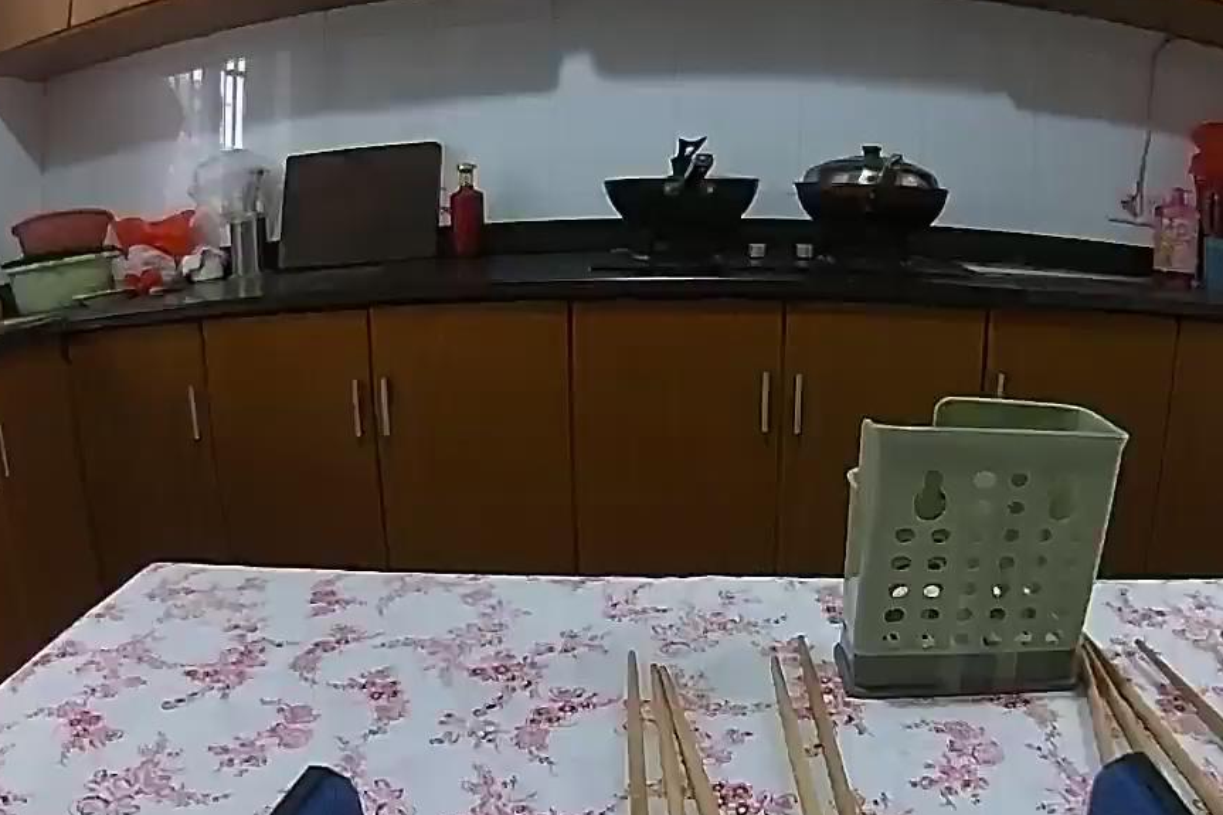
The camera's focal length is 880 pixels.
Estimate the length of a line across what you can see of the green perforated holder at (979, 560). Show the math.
True span ≈ 15.7 cm
Opposite edges: (970, 694), (992, 399)
Apparent span = √((992 − 970)² + (694 − 399)²) = 296 px
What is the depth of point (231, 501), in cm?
158.5
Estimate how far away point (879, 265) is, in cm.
165.7
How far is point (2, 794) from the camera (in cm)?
29.1
